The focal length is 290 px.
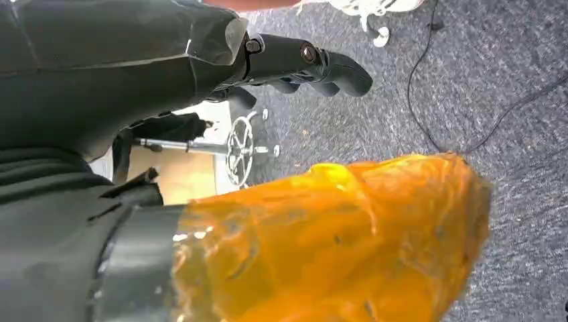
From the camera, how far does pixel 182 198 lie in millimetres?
1269

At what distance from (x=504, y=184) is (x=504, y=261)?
4.87 inches

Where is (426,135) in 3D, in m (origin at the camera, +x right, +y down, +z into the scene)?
(0.282, -0.056, 0.586)

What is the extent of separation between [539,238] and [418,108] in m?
0.310

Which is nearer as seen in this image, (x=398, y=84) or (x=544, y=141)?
(x=544, y=141)

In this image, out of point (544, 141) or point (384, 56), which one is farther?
point (384, 56)

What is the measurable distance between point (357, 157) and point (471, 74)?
12.44 inches

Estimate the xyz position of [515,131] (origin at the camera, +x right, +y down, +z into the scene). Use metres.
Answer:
(0.363, -0.050, 0.455)

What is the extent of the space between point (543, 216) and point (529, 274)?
9.0cm

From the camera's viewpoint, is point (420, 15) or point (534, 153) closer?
point (534, 153)

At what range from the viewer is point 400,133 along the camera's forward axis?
641 mm

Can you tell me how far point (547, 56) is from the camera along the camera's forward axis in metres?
0.426

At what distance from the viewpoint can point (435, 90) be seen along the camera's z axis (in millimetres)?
576

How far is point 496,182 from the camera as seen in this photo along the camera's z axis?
18.60 inches

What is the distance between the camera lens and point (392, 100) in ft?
2.187

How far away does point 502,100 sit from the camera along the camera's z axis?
0.473 metres

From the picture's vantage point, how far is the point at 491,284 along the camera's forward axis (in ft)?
1.531

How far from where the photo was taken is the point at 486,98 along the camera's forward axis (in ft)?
1.619

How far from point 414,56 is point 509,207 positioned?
1.176 ft

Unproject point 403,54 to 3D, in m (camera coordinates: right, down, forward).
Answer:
(0.260, -0.245, 0.649)
